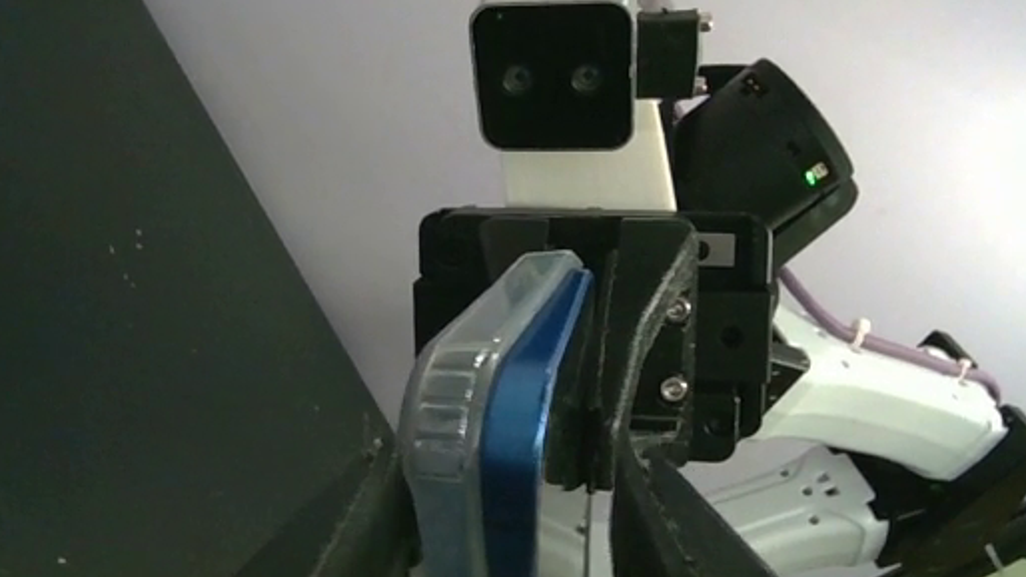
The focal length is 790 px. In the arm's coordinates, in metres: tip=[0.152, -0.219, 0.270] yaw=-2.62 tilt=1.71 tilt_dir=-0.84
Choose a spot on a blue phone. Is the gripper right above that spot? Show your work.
Blue phone: at (539, 418)
Where the gripper would land: below the picture
Offset right in the picture: about -0.009 m
Offset up in the picture: about -0.006 m (measured parallel to the ground, though from here the point appears above the landing spot)
Picture right, in the arm's axes = (cos(yaw), sin(yaw)) = (cos(-2.62), sin(-2.62)) = (-0.867, -0.498)
Picture up, in the arm's axes = (-sin(yaw), cos(yaw)) = (0.498, -0.867)
Move = offset right * picture right + offset up * picture up = -0.009 * (-0.867, -0.498) + (-0.006) * (0.498, -0.867) = (0.005, 0.010) m
New position = tip + move = (0.152, -0.219) + (0.005, 0.010) = (0.157, -0.209) m
Length of the move = sqrt(0.005^2 + 0.010^2) = 0.011 m
Lined up (within 0.02 m)? 0.011 < 0.02, so yes
